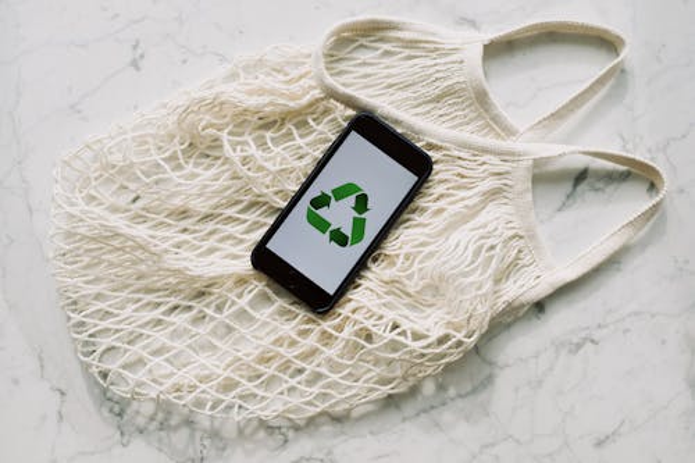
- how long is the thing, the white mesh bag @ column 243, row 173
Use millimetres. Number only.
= 440
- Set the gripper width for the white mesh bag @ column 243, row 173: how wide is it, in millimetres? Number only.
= 261
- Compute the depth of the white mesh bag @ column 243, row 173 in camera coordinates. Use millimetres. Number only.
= 808
